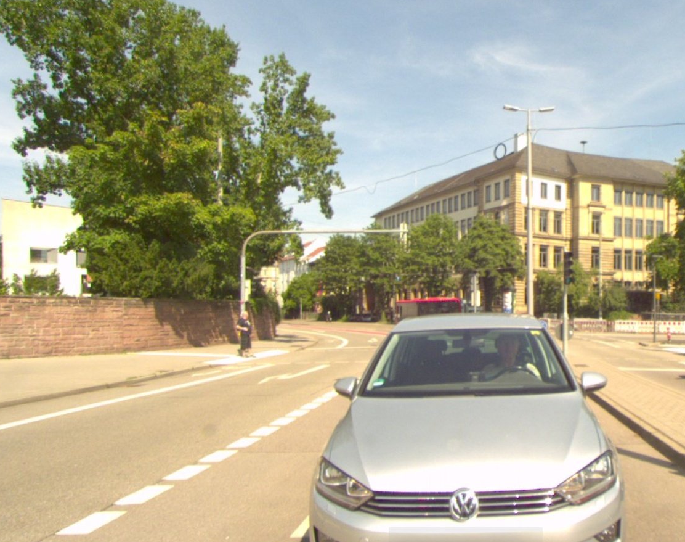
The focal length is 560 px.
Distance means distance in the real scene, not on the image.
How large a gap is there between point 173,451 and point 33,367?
46.9ft

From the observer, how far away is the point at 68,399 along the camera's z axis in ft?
45.4

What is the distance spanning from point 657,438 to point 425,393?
3325 mm

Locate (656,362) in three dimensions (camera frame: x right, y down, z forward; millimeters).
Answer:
(10543, 3019, 16757)

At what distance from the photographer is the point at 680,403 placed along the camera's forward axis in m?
7.98

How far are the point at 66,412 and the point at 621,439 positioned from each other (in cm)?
1018

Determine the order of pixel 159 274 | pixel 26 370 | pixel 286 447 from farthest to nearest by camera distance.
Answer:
1. pixel 159 274
2. pixel 26 370
3. pixel 286 447

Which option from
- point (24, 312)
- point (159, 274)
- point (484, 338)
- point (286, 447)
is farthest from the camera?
point (159, 274)

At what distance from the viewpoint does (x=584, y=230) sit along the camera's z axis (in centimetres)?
6779

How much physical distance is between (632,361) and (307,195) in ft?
57.9

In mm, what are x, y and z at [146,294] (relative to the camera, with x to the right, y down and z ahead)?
(-7868, 1108, 26821)

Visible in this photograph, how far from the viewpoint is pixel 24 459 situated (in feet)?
26.5

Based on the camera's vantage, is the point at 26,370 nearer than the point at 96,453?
No

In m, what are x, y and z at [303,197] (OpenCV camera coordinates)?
(-1.52, -3.79, 31.09)

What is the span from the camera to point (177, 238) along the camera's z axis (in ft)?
91.8

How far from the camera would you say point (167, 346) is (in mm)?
27880

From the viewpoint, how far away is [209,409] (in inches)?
442

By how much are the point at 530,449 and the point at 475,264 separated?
58.3 meters

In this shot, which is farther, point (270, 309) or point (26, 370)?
point (270, 309)

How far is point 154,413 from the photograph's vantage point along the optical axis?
1119cm

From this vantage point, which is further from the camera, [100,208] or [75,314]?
[100,208]

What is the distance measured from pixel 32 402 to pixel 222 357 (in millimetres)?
12022

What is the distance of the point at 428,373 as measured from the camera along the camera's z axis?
4.84 m
